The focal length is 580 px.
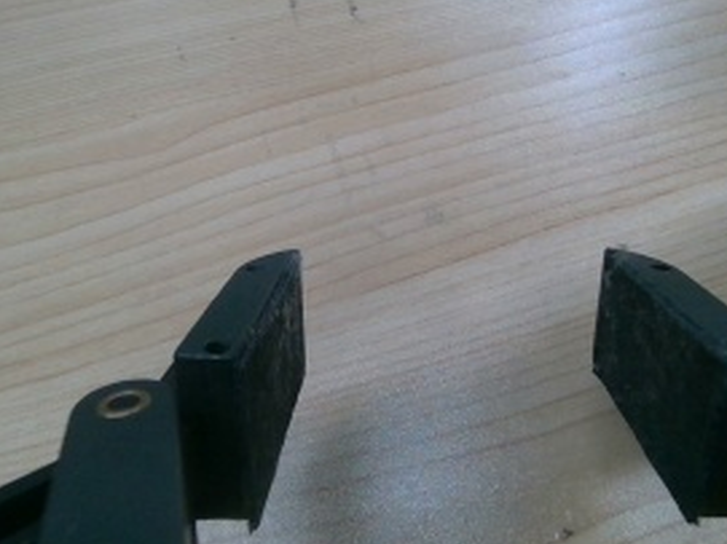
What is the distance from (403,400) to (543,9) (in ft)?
0.498

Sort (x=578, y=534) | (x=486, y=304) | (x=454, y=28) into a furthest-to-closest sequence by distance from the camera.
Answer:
(x=454, y=28) > (x=486, y=304) > (x=578, y=534)

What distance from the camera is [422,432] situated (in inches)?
4.92

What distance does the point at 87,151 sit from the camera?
0.185m

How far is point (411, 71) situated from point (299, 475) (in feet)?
0.430

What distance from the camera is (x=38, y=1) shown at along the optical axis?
0.238m

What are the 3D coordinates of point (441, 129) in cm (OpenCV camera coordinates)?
(2.4, -4.3, 17.4)

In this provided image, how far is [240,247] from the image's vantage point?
158 millimetres

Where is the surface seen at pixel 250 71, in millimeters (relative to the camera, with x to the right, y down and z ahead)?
(-38, -68, 198)

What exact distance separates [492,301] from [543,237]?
0.024 meters

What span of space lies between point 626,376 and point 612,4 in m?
0.162

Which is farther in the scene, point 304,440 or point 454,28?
point 454,28

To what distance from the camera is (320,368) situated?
0.446 ft

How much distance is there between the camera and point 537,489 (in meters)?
0.116

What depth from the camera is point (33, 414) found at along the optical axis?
0.138 meters

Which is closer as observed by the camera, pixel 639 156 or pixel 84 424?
pixel 84 424

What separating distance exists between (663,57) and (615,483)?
13.8cm

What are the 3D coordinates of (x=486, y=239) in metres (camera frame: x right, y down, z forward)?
(0.032, -0.008, 0.150)

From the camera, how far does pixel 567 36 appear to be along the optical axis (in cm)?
19.2

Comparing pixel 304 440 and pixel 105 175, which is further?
pixel 105 175

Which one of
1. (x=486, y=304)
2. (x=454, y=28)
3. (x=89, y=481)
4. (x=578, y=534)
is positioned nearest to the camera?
(x=89, y=481)

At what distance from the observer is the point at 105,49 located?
0.214 metres
